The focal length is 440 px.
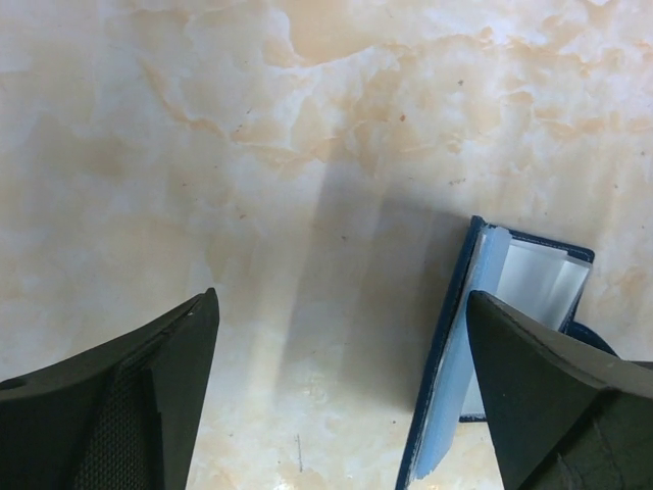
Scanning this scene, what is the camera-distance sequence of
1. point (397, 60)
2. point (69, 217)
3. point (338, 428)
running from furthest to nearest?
point (338, 428) → point (397, 60) → point (69, 217)

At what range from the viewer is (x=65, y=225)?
15.9 centimetres

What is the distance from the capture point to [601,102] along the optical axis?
0.745 feet

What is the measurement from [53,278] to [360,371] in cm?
13.3

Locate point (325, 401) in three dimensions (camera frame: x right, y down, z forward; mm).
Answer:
(0, 73, 205)

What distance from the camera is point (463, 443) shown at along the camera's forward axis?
0.237 m

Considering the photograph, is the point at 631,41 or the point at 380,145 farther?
the point at 631,41

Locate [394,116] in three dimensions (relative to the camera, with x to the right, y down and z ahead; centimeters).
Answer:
(3.0, -5.6, 19.1)

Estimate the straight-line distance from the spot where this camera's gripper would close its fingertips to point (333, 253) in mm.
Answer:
47

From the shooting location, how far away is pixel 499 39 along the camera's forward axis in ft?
0.660

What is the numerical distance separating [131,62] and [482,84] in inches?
5.86

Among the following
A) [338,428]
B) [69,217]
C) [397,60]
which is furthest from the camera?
[338,428]

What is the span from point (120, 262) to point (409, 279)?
0.124 meters

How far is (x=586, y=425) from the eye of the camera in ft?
0.241

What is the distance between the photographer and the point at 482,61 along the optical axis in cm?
20.0

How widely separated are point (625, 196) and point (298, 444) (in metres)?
0.224

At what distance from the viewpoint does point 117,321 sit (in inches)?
6.68

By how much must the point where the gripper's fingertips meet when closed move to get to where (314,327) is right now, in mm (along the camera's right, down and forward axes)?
(-10, 17, 47)

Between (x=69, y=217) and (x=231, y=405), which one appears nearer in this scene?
(x=69, y=217)

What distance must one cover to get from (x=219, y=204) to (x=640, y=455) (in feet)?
0.492

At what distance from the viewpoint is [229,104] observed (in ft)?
0.554

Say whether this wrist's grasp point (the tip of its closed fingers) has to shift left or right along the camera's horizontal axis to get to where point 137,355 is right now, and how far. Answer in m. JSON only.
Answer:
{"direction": "left", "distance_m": 0.045}

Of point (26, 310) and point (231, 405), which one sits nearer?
point (26, 310)

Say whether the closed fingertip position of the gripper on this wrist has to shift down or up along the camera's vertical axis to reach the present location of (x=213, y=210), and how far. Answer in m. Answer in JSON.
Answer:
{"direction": "up", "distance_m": 0.033}

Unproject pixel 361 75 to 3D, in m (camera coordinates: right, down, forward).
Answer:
(0.015, -0.071, 0.183)

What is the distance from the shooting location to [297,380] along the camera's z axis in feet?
0.651

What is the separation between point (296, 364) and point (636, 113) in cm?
22.7
